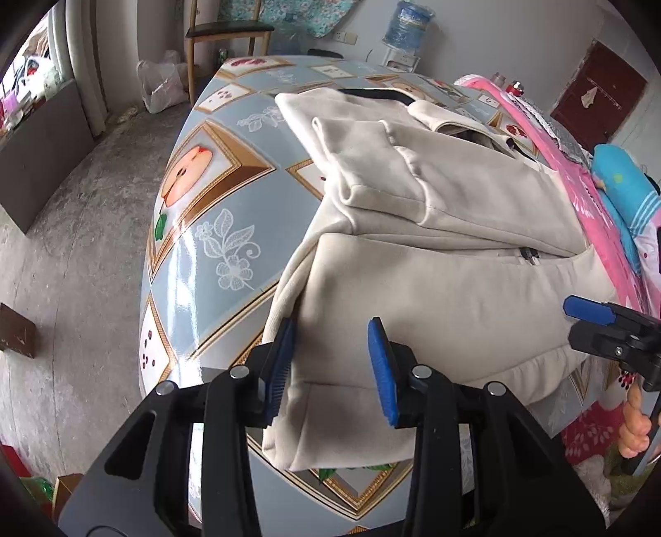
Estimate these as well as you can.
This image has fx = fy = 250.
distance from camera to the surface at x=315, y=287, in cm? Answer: 13.0
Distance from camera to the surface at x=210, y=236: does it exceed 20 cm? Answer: no
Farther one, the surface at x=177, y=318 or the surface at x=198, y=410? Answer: surface at x=177, y=318
